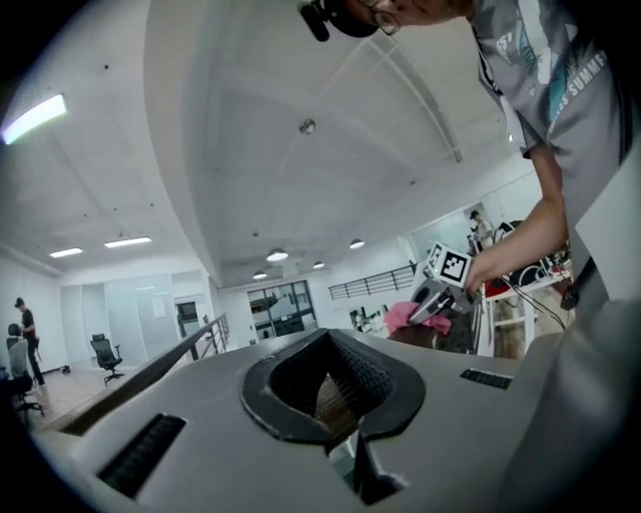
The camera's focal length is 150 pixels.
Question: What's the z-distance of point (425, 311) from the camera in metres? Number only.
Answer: 0.29

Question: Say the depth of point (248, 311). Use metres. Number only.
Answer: 6.73

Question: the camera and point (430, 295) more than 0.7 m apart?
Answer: no

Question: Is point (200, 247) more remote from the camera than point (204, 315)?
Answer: no

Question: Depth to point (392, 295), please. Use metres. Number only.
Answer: 6.20

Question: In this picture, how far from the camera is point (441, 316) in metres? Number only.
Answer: 0.29

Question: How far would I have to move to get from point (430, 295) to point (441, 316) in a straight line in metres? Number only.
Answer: 0.07

